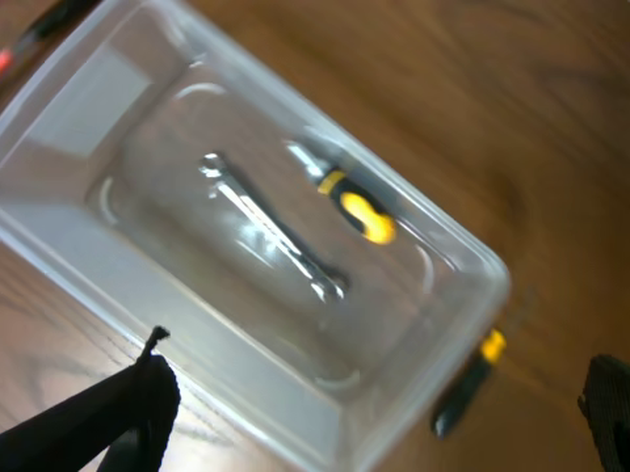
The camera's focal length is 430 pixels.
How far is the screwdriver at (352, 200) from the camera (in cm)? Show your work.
Real span: about 12.4 cm
Edges: (288, 143), (393, 238)
Span in pixels = sqrt((393 - 288)^2 + (238 - 143)^2) = 142 px
Depth = focal length * real span / span in pixels = 430 * 12.4 / 142 = 37.5 cm
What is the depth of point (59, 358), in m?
0.358
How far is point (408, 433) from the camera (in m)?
0.372
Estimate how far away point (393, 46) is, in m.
0.380
